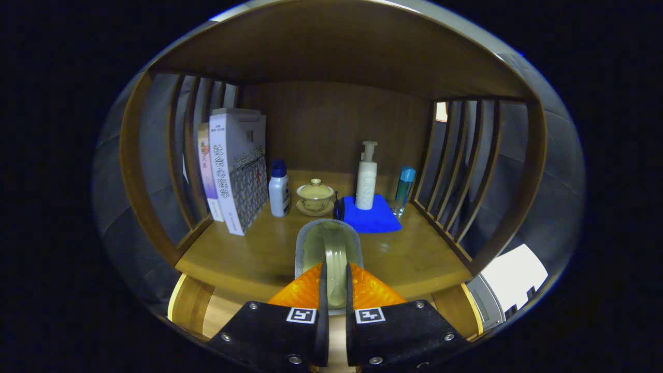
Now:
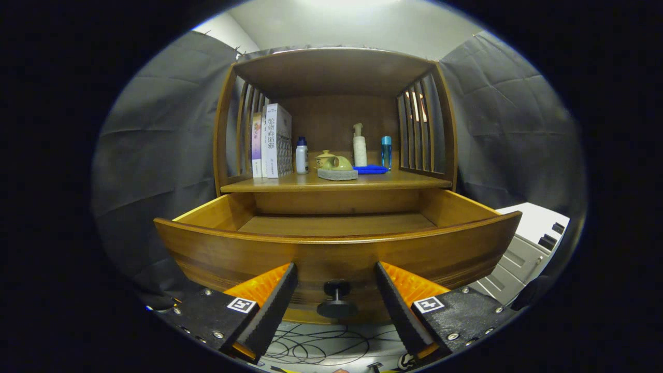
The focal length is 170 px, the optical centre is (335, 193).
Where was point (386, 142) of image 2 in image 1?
[407, 178]
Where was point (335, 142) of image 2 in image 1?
[332, 158]
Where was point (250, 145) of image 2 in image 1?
[199, 177]
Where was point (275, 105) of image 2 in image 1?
[223, 118]
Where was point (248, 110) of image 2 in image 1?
[187, 120]
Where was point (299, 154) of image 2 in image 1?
[273, 190]
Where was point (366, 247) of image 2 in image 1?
out of view
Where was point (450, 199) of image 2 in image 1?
[460, 300]
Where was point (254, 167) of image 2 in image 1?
[211, 209]
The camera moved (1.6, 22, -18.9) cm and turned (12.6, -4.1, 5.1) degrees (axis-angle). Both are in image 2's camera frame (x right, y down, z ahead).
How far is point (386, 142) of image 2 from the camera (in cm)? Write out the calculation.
Match in image 1: (407, 178)
Lens distortion: too large to triangulate
Depth by eye ≈ 53.7 cm
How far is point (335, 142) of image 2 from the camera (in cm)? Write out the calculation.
Match in image 1: (332, 158)
Lens distortion: too large to triangulate
Depth by eye ≈ 63.5 cm
